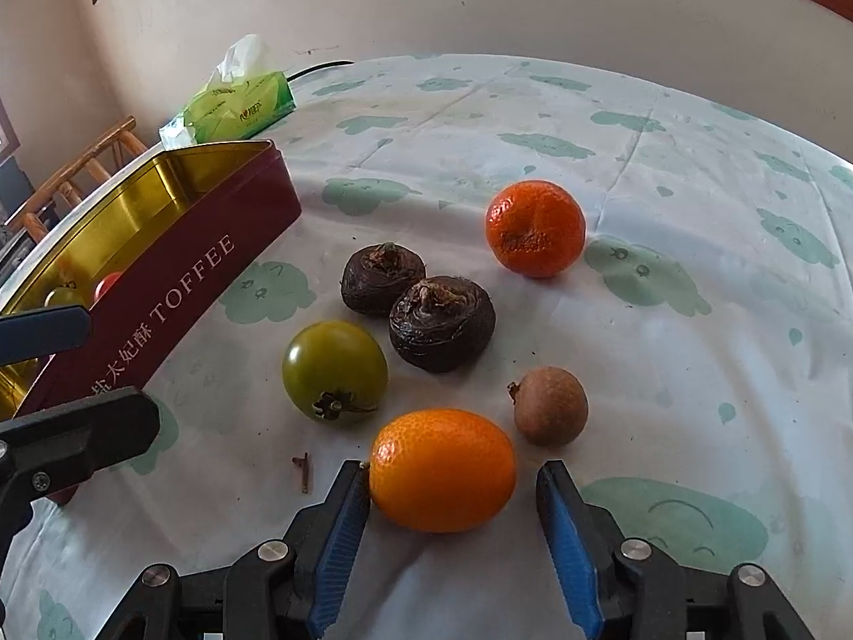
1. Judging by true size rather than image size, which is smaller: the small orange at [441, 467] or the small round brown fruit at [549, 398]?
The small round brown fruit
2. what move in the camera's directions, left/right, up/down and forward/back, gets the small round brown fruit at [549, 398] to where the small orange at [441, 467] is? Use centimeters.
3 centimeters left, 2 centimeters down, 2 centimeters back
